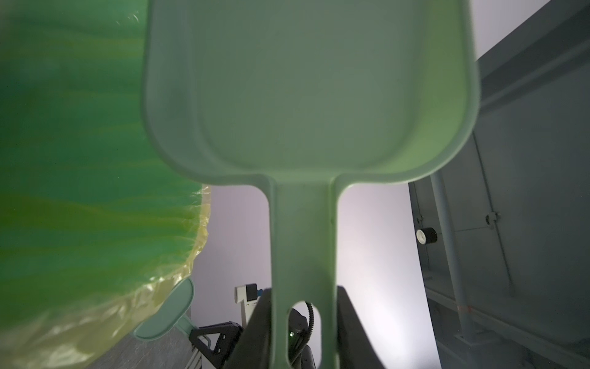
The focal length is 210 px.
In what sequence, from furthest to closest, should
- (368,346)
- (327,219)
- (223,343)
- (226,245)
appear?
(226,245)
(223,343)
(327,219)
(368,346)

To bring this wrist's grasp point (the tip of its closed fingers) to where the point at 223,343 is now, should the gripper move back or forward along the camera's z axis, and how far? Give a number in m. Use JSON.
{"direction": "forward", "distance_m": 0.310}

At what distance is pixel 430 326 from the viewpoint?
0.871 metres

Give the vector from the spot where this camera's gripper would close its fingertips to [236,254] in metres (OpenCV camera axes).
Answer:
(-0.243, 0.216, 0.722)

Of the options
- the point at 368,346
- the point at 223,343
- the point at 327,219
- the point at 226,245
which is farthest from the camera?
the point at 226,245

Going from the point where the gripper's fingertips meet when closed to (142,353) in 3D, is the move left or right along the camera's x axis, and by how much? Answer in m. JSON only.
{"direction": "left", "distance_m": 0.346}

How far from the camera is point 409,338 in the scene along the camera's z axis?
85.2 cm

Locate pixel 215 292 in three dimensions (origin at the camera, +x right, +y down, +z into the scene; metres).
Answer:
(-0.314, 0.391, 0.781)

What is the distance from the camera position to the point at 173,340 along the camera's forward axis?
1.922 feet

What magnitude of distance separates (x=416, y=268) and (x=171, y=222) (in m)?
1.017

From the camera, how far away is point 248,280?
2.650 feet

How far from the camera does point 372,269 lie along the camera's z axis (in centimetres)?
88.0

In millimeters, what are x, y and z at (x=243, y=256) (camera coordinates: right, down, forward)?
(-216, 277, 820)

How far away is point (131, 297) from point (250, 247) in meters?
0.780

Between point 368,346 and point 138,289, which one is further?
point 138,289

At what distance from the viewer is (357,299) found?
0.854 meters

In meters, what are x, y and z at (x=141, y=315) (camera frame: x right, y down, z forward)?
(-0.071, 0.056, 0.093)

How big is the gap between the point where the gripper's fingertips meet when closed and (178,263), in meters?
0.082

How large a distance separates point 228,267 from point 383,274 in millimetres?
638

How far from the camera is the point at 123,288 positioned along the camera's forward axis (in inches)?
3.49

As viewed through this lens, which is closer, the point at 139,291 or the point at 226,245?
the point at 139,291

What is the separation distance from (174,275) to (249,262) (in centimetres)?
75.3

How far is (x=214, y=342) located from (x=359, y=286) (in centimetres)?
61.5

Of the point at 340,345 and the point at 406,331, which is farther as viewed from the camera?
the point at 406,331

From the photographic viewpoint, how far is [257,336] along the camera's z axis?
0.063 meters

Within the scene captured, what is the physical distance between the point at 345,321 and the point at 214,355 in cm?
45.9

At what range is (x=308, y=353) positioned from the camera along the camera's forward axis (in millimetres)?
64
